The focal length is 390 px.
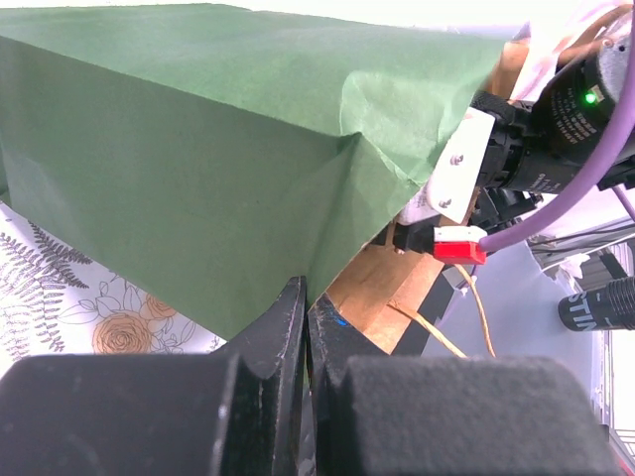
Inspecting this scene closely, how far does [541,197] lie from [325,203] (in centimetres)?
48.0

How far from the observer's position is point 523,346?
0.614 m

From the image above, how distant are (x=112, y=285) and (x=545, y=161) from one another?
0.988 ft

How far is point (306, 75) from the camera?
120 millimetres

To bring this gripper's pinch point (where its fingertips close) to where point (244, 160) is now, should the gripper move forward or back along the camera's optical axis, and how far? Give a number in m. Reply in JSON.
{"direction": "back", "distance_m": 0.023}

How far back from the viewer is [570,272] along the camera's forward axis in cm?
81.9

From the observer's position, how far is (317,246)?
118 mm

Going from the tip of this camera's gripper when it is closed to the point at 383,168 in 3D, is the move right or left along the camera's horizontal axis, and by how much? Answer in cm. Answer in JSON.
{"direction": "right", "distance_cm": 2.1}

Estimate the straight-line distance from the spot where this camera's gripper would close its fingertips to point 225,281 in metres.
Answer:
0.032

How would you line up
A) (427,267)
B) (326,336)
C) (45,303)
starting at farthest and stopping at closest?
(45,303)
(427,267)
(326,336)

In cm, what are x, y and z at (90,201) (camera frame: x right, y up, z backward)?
(-10.8, 2.0, -19.1)

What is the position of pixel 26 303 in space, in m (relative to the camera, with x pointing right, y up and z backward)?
(-0.185, -0.041, -0.251)

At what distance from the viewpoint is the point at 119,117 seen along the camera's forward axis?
153 mm

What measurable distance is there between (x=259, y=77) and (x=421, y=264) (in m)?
0.136

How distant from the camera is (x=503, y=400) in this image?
31 mm

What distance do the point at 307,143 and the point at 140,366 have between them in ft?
0.295

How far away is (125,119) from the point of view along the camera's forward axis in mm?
152

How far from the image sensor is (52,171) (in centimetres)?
20.1

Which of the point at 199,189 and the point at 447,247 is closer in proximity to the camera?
the point at 199,189

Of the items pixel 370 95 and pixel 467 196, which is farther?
pixel 467 196

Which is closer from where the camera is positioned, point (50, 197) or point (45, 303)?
point (50, 197)

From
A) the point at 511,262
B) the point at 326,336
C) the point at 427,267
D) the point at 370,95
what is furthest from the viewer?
the point at 511,262

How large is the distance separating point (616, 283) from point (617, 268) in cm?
33.8

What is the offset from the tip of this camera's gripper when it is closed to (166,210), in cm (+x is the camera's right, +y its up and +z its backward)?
(-5.7, 3.1, -0.9)

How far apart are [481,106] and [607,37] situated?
0.057m

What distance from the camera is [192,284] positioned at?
6.62 inches

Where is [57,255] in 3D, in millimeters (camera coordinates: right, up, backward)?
(-178, -10, -272)
